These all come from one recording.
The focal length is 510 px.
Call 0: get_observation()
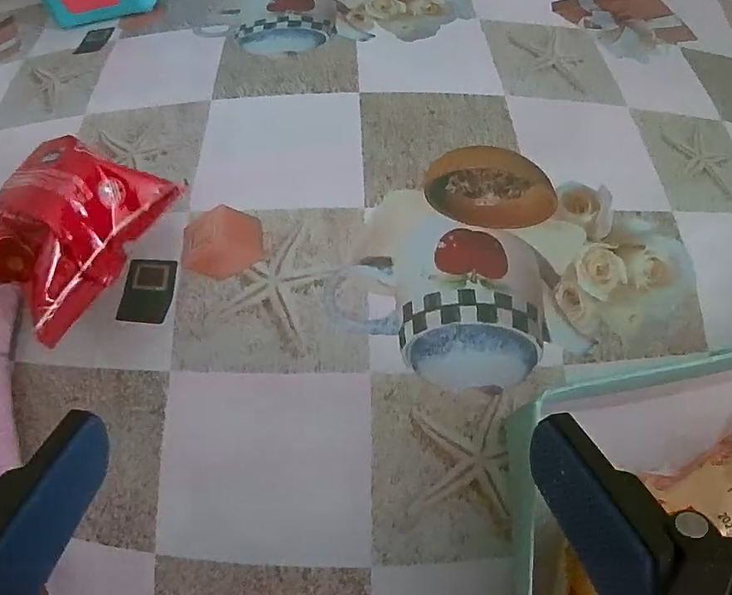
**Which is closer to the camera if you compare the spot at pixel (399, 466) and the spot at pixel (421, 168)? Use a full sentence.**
In this photo, of the spot at pixel (399, 466) and the spot at pixel (421, 168), the one closer to the camera is the spot at pixel (399, 466).

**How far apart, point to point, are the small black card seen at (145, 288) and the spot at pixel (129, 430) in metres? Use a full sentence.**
The small black card seen at (145, 288) and the spot at pixel (129, 430) are 0.052 m apart.

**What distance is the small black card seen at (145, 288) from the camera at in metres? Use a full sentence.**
Relative to the camera, the small black card seen at (145, 288) sits at a depth of 0.171 m.

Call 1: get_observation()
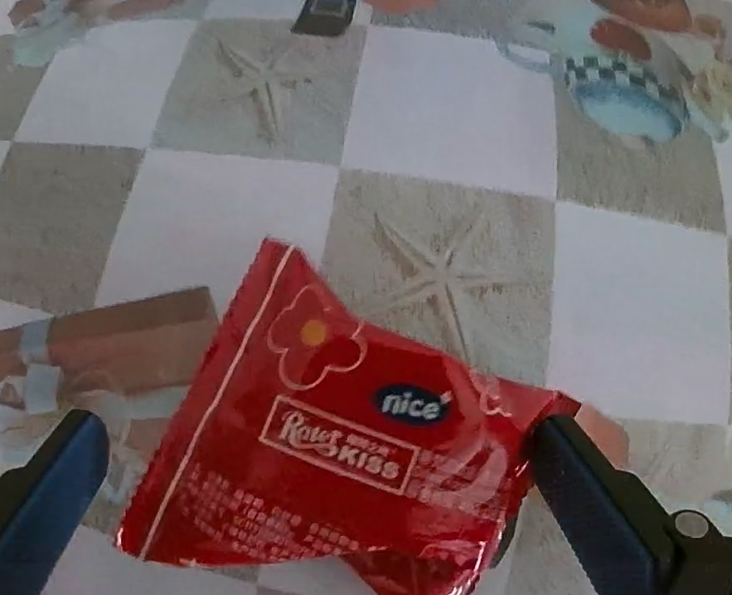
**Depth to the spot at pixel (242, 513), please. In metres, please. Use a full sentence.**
In this image, the depth of the spot at pixel (242, 513) is roughly 0.096 m.

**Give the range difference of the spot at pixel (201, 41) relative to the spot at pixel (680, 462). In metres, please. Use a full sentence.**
The extra depth of the spot at pixel (201, 41) over the spot at pixel (680, 462) is 0.040 m.

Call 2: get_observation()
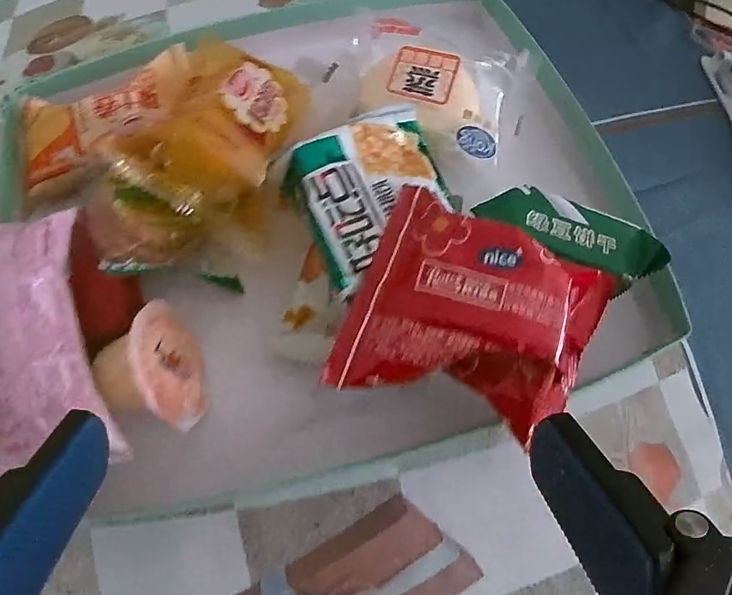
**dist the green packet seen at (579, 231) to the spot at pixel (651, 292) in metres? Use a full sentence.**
In the real scene, the green packet seen at (579, 231) and the spot at pixel (651, 292) are separated by 0.062 m, point to point.

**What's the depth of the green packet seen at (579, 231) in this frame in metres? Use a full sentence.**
From the viewpoint of this photo, the green packet seen at (579, 231) is 0.186 m away.

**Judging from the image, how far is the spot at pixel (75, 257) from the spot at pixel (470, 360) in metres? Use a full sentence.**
Between the spot at pixel (75, 257) and the spot at pixel (470, 360), the distance is 0.162 m.

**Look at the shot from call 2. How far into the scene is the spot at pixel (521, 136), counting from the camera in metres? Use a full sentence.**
In camera coordinates, the spot at pixel (521, 136) has a depth of 0.251 m.

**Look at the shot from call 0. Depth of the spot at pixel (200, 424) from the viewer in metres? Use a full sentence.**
In camera coordinates, the spot at pixel (200, 424) has a depth of 0.152 m.

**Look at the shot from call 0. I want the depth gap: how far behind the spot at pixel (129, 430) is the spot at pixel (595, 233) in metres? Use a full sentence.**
The offset in depth of the spot at pixel (595, 233) relative to the spot at pixel (129, 430) is 0.033 m.

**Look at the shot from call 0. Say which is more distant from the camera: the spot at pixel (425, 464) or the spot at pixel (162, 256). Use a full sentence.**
Of the pair the spot at pixel (425, 464) and the spot at pixel (162, 256), the one farther out is the spot at pixel (162, 256).

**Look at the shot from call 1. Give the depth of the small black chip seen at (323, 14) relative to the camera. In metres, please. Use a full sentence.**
In camera coordinates, the small black chip seen at (323, 14) has a depth of 0.166 m.

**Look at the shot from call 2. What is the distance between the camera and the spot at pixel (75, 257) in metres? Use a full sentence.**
Looking through the camera, the spot at pixel (75, 257) is about 0.189 m away.

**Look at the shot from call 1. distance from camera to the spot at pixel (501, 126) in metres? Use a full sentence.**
The spot at pixel (501, 126) lies at roughly 0.152 m from the camera.

